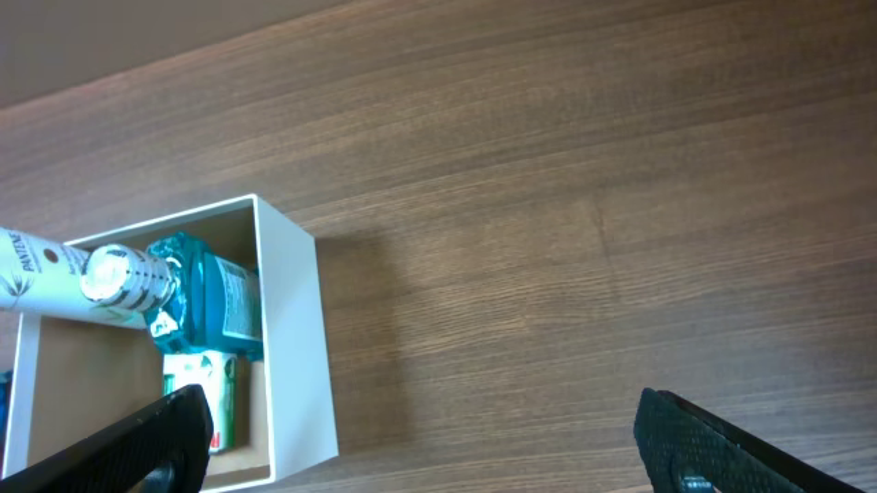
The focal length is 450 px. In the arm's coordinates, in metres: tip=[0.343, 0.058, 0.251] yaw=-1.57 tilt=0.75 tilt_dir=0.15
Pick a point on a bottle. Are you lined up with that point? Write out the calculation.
Bottle: pixel (41, 264)
Where the gripper would land if lowered vertically: (483, 393)
Offset right in the image: about -0.267 m
Offset up in the image: about 0.075 m
Image right, in the arm's axes = (cos(yaw), sin(yaw)) = (cos(-1.57), sin(-1.57)) = (0.001, -1.000)
Image up, in the arm's axes = (-sin(yaw), cos(yaw)) = (1.000, 0.001)
Move = offset right * image right + offset up * image up = -0.267 * (0.001, -1.000) + 0.075 * (1.000, 0.001) = (0.075, 0.267) m
Target = tip + move = (0.343, 0.058) + (0.075, 0.267) = (0.418, 0.325) m
Length of the move = sqrt(0.075^2 + 0.267^2) = 0.277 m
Lined up (within 0.02 m)? 0.277 >= 0.02, so no
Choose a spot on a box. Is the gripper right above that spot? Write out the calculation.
Box: pixel (87, 381)
Where the gripper would land if lowered vertically: (483, 393)
Offset right in the image: about -0.310 m
Offset up in the image: about 0.006 m
Image right, in the arm's axes = (cos(yaw), sin(yaw)) = (cos(-1.57), sin(-1.57)) = (0.001, -1.000)
Image up, in the arm's axes = (-sin(yaw), cos(yaw)) = (1.000, 0.001)
Move = offset right * image right + offset up * image up = -0.310 * (0.001, -1.000) + 0.006 * (1.000, 0.001) = (0.006, 0.310) m
Target = tip + move = (0.343, 0.058) + (0.006, 0.310) = (0.349, 0.368) m
Length of the move = sqrt(0.006^2 + 0.310^2) = 0.310 m
Lined up (within 0.02 m)? 0.310 >= 0.02, so no
